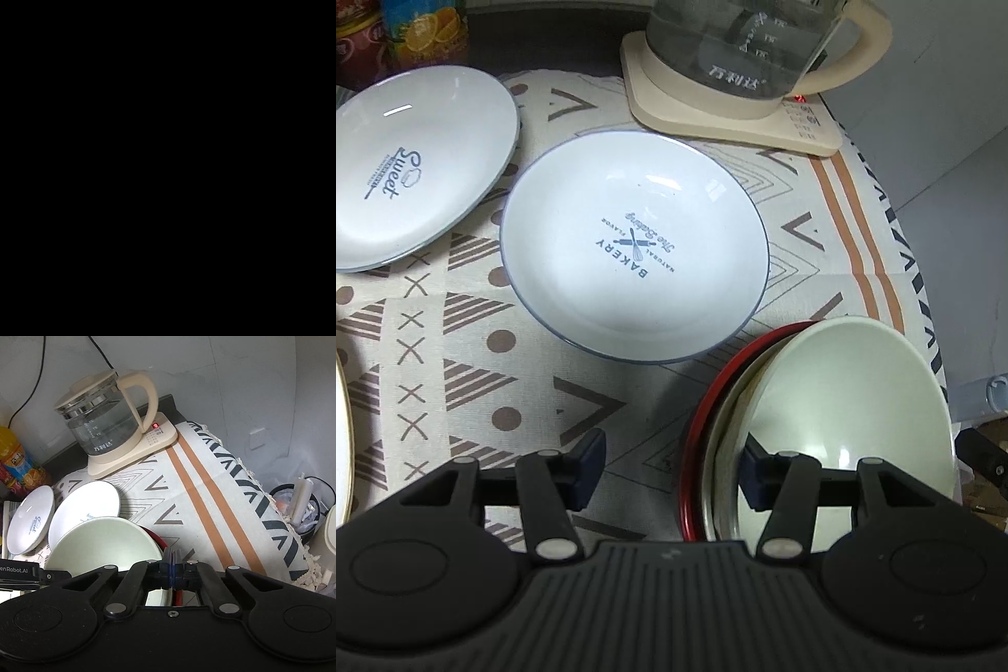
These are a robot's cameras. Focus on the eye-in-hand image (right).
The cloth at pixel [478, 373] sits twenty-one centimetres from the camera.
The difference in camera distance, the point at [513, 298] minus the point at [824, 342], is five centimetres.
The depth of the point at [740, 230] exceeds that of the point at [930, 620] by twenty-three centimetres.
The point at [826, 588] sits five centimetres from the camera.
Comparing the point at [618, 470] and the point at [976, 186], the more distant object is the point at [976, 186].
The direct distance between the point at [513, 298] and the cloth at pixel [478, 373] works out to five centimetres.
